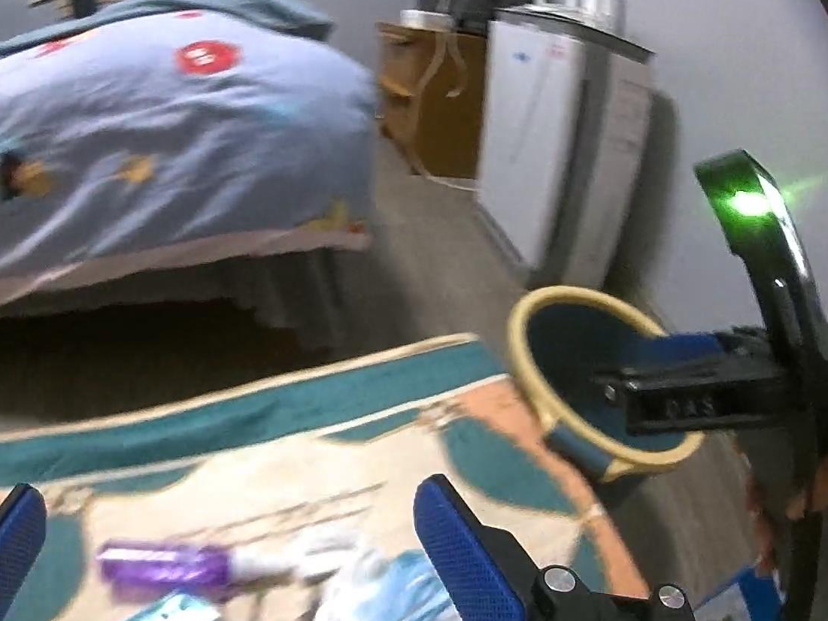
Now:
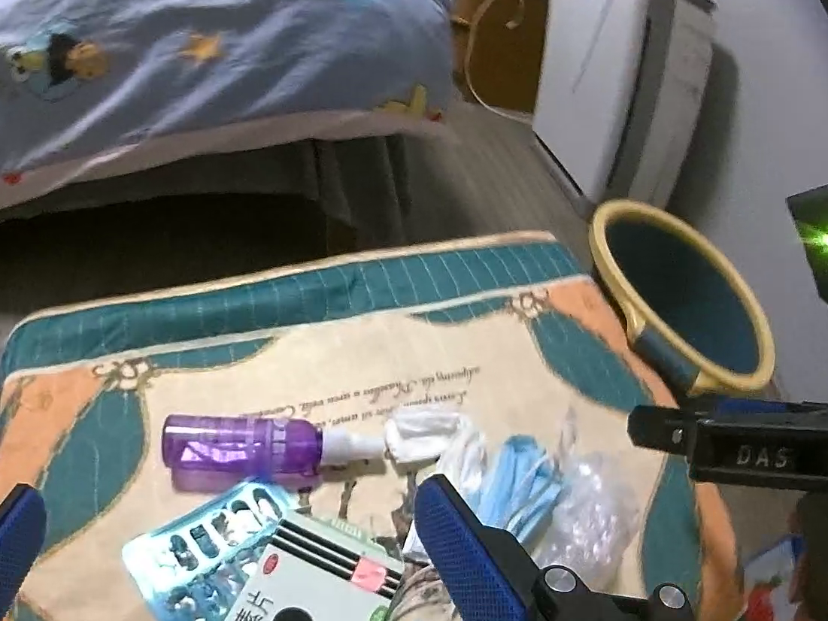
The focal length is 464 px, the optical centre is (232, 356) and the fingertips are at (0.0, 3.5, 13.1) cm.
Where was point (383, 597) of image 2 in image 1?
out of view
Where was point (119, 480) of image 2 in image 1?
[68, 592]
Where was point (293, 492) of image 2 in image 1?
[212, 602]
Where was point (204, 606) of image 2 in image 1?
out of view
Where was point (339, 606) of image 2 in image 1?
out of view
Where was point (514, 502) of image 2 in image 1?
[400, 611]
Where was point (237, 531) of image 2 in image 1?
out of view
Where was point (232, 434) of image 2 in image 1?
[159, 554]
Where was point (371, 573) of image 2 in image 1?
out of view
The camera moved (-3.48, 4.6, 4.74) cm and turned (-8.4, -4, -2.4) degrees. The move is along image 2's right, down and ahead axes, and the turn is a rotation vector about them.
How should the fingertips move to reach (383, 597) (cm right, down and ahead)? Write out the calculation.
Same point in image 1: out of view, so can't triangulate
Estimated depth: about 19.7 cm
Right of the camera: about 7.4 cm
Down from the camera: about 11.8 cm
Offset = (right, down, depth) - fingertips = (7.4, 11.8, 19.7) - (0.0, 3.5, 13.1) = (7.4, 8.3, 6.6) cm
Between the fingers? no
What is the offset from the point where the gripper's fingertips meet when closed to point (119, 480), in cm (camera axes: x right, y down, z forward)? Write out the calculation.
Same point in image 1: (68, 592)
Lens distortion: too large to triangulate
Estimated depth: about 27.5 cm
Right of the camera: about -7.0 cm
Down from the camera: about 7.7 cm
Offset = (right, down, depth) - fingertips = (-7.0, 7.7, 27.5) - (0.0, 3.5, 13.1) = (-7.0, 4.2, 14.4) cm
Between the fingers? no
